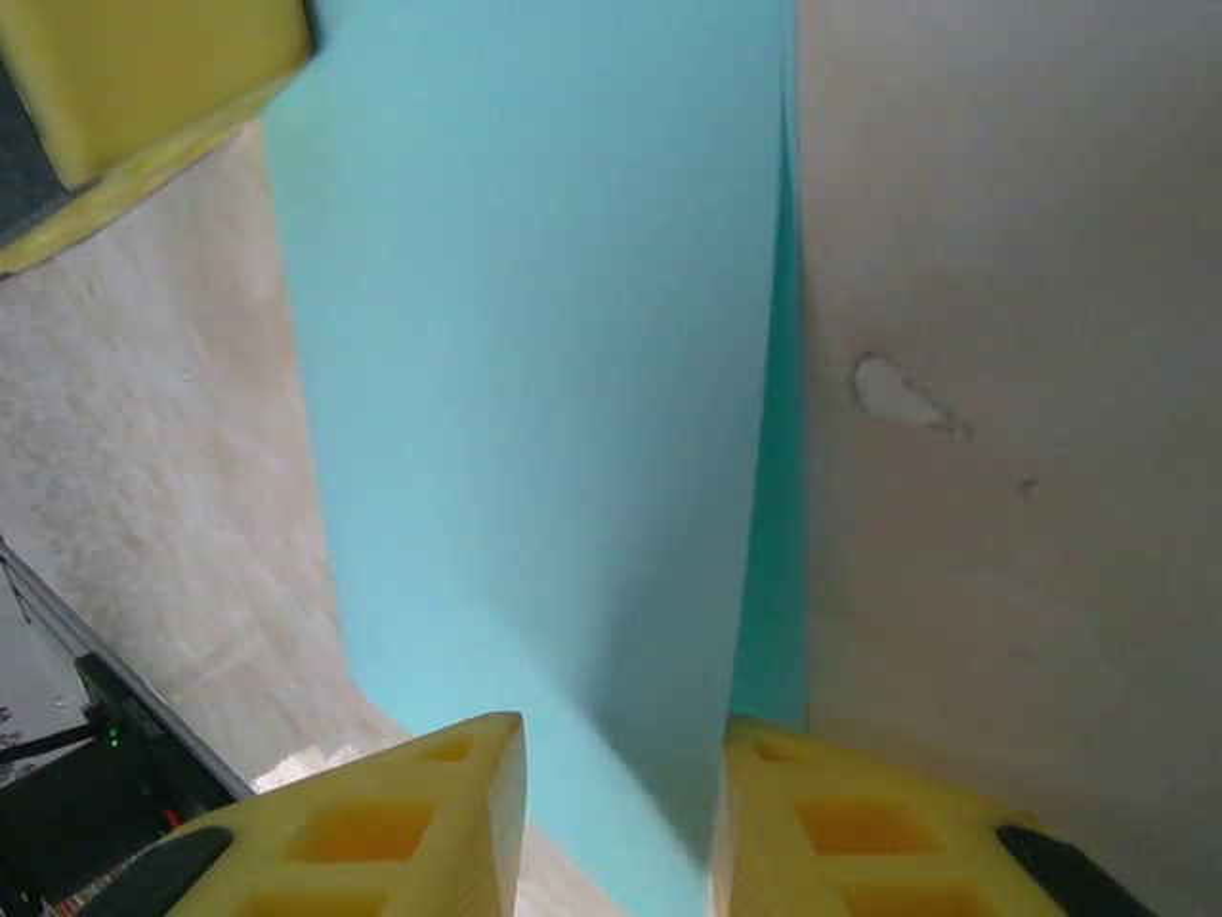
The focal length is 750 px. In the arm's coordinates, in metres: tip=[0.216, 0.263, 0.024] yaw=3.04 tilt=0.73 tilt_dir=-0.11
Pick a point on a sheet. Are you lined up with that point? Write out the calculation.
Sheet: at (535, 344)
Spot straight below the gripper: (682, 693)
Offset right in the image ≈ -0.028 m
Offset up in the image ≈ 0.043 m
Image right, in the arm's axes = (cos(yaw), sin(yaw)) = (cos(3.04), sin(3.04)) = (-0.995, 0.101)
Image up, in the arm's axes = (-sin(yaw), cos(yaw)) = (-0.101, -0.995)
Move = offset right · image right + offset up · image up = -0.028 · (-0.995, 0.101) + 0.043 · (-0.101, -0.995) = (0.024, -0.046) m
New position = tip + move = (0.216, 0.263) + (0.024, -0.046) = (0.240, 0.217) m
Length of the move = √(0.024² + (-0.046)²) = 0.052 m
Lined up (within 0.02 m)? 0.052 ≥ 0.02, so no
